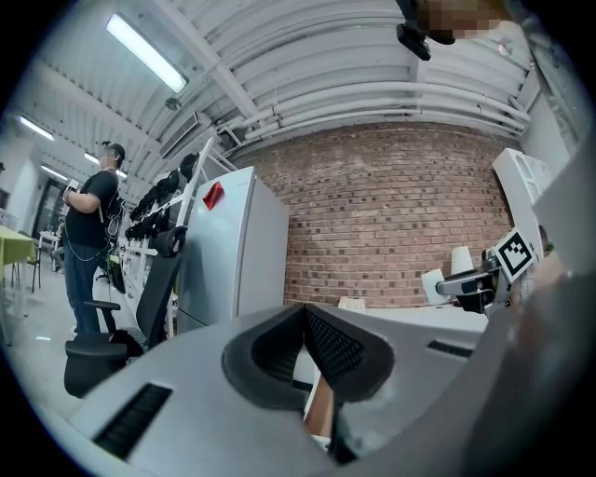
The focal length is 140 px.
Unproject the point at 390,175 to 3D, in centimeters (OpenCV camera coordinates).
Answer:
(75.1, -50.7, 99.0)

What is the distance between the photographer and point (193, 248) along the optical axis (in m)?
0.69

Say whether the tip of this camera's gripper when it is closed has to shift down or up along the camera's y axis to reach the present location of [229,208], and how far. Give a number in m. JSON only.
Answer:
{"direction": "up", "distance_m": 0.197}

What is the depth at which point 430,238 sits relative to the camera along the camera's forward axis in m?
0.79

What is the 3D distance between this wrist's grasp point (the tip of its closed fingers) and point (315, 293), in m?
0.95

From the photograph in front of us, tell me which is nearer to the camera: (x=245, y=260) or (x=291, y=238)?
(x=245, y=260)

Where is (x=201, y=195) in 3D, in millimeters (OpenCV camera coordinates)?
(-636, -271, 785)

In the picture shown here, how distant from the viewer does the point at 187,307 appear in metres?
0.61

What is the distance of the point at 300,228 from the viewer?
1.15 metres

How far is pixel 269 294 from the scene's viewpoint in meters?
0.81

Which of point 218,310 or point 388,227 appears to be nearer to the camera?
point 218,310

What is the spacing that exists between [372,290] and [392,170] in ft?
3.22

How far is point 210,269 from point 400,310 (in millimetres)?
1125

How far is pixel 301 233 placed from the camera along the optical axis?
114.0 cm

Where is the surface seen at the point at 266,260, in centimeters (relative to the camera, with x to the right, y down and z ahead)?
(-19.3, 13.8, 80.5)

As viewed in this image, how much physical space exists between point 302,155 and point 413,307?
5.395 ft

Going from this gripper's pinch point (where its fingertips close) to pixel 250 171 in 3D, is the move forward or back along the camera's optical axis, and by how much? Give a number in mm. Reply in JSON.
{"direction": "forward", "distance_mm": 565}

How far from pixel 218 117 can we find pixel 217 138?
35.5cm

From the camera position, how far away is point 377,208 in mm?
975

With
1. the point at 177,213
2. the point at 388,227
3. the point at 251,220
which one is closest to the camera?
the point at 251,220

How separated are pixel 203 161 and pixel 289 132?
1085 millimetres

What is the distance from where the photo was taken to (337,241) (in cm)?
102.4

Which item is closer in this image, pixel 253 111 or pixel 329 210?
pixel 329 210

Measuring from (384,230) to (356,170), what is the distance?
0.57 metres

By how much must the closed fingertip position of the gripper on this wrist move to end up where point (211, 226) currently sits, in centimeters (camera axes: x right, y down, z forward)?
(-46.9, -10.6, 55.7)

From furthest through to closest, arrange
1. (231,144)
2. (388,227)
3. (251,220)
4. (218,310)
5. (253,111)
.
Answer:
(231,144)
(253,111)
(388,227)
(251,220)
(218,310)

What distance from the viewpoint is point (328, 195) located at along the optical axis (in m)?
1.14
